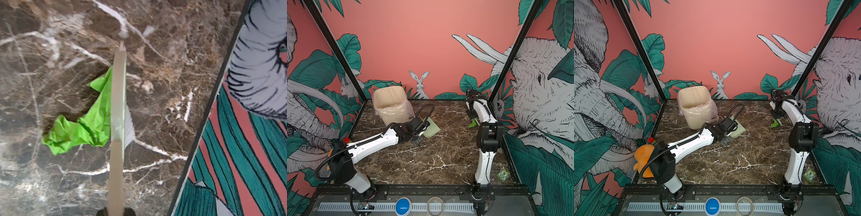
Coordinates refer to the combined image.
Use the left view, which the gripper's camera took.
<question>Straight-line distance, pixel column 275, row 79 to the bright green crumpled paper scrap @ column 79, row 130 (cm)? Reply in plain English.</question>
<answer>27.7 cm</answer>
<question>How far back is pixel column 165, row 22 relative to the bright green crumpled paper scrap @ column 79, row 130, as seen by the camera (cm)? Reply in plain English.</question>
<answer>My estimate is 3.9 cm.</answer>
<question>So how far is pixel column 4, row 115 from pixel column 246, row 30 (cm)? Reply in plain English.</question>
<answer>Best guess: 37.0 cm.</answer>
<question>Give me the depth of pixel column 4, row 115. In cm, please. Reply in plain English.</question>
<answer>Somewhere near 15.2 cm.</answer>
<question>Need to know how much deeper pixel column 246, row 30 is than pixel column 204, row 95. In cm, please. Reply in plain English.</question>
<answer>7.1 cm more distance.</answer>
